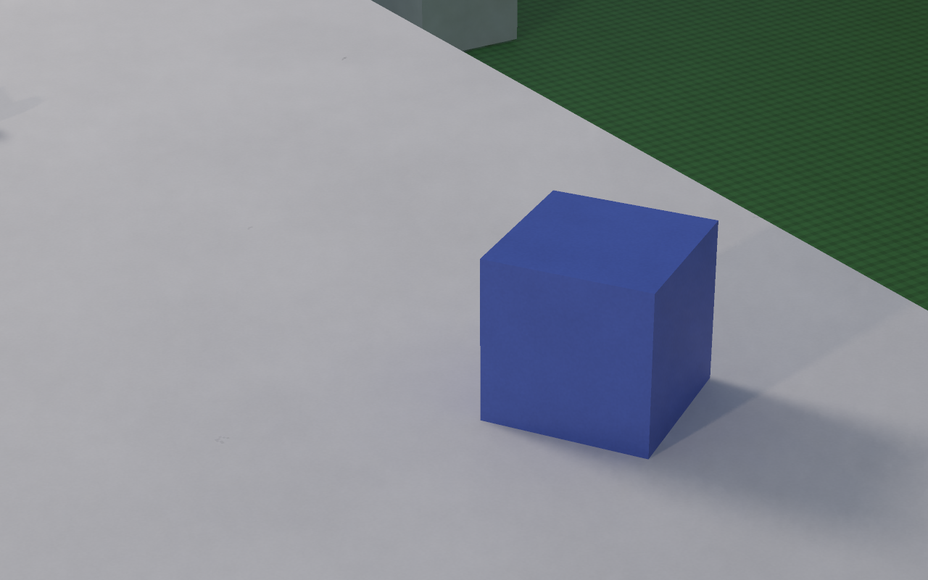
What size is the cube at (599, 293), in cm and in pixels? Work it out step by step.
True size: about 6.3 cm
Endpoints: (572, 441), (616, 202)
Size in pixels = sqrt((616 - 572)^2 + (441 - 202)^2) = 243 px
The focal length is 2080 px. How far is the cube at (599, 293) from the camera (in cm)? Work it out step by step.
Depth = focal length * true size / size in pixels = 2080 * 6.3 / 243 = 53.9 cm
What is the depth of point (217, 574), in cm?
46.5
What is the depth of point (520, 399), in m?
0.517
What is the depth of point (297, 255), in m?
0.612
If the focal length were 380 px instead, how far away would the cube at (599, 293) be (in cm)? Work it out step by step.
Depth = focal length * true size / size in pixels = 380 * 6.3 / 243 = 9.9 cm
